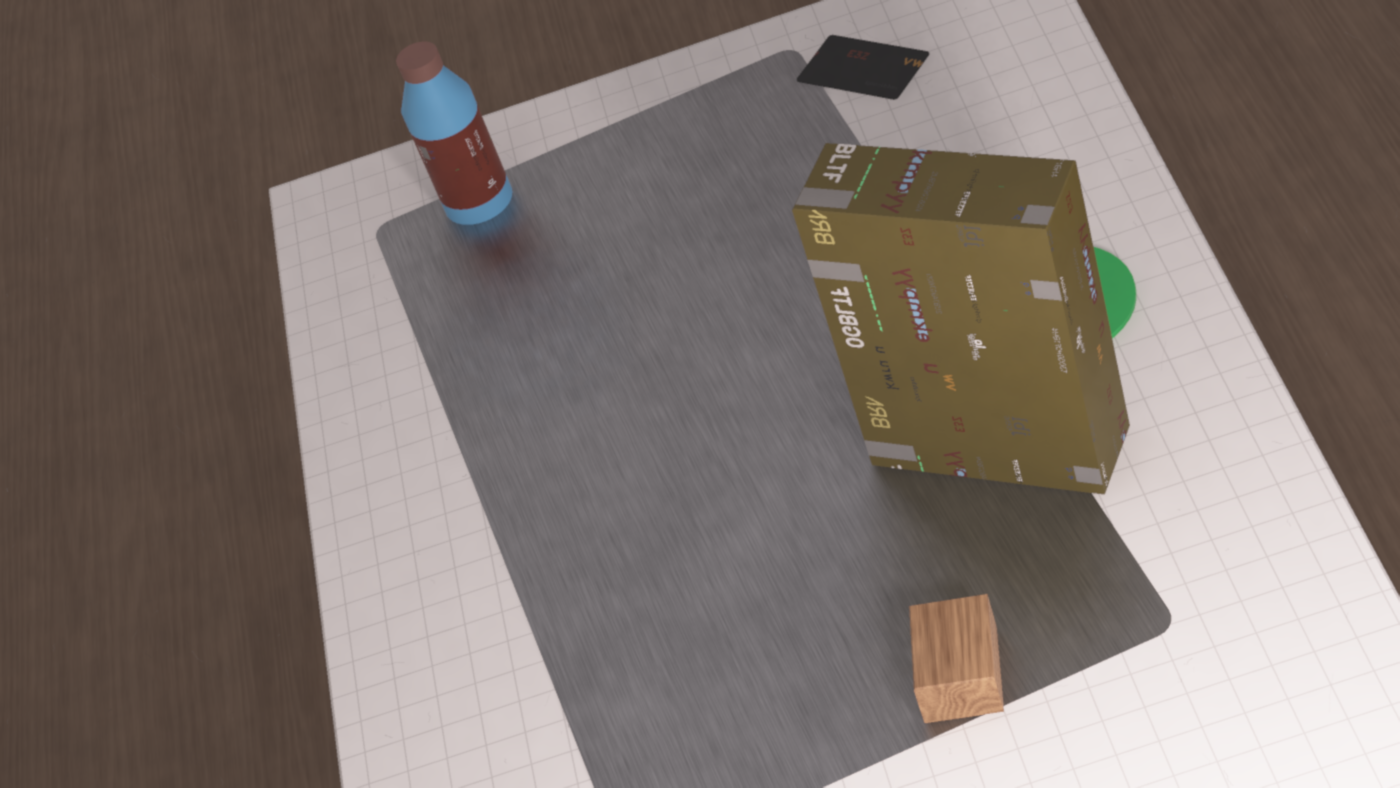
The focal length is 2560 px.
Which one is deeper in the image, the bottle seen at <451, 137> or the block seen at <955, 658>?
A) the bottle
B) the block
A
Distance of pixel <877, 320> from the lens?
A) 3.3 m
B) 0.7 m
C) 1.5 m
C
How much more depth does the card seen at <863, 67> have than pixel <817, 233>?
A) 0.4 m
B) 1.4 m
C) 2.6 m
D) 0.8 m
A
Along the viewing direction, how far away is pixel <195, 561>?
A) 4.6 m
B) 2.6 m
B
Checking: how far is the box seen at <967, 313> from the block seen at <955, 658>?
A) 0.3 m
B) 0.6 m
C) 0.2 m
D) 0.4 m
C
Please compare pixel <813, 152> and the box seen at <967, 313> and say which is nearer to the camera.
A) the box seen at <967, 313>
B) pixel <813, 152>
A
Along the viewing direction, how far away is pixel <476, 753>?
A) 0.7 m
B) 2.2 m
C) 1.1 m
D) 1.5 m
D
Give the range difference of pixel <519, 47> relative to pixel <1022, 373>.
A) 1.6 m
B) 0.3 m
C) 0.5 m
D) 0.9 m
A
